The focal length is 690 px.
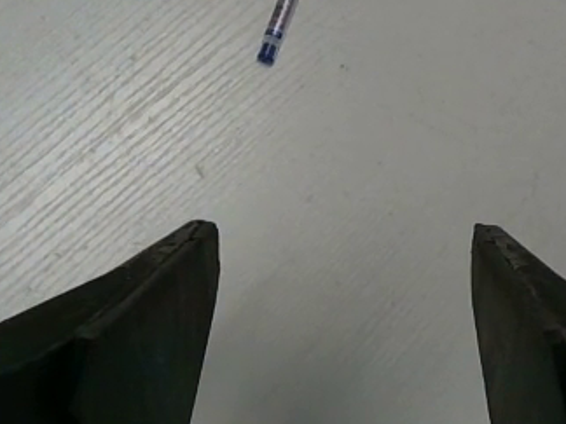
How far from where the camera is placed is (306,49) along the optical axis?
34.7cm

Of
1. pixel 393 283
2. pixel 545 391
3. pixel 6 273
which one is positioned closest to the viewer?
pixel 545 391

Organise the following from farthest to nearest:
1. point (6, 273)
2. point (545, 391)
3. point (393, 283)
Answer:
point (393, 283) → point (6, 273) → point (545, 391)

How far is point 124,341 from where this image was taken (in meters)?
0.099

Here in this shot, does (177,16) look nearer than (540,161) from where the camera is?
Yes

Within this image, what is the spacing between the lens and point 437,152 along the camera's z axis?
0.355m

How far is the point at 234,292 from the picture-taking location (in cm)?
33.4

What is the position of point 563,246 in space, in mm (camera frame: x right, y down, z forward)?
(154, 20, 363)

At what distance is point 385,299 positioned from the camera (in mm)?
346

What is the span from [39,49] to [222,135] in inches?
3.62

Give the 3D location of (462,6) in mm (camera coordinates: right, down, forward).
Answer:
(99, -114, 363)

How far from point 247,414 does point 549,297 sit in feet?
0.835

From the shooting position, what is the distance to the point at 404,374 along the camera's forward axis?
34.4 cm

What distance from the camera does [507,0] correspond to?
14.48 inches

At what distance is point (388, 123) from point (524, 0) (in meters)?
0.112

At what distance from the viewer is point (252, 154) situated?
0.339 meters

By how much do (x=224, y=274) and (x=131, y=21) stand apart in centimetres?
12.9

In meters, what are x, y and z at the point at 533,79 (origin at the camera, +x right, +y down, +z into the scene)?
(0.140, -0.074, 0.367)

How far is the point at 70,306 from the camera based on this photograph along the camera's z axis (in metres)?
0.102

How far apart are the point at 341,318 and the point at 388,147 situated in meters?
0.090

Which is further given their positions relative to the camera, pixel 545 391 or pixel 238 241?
pixel 238 241

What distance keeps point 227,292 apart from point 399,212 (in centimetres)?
9.4

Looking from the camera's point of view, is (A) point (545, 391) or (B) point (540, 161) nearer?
(A) point (545, 391)
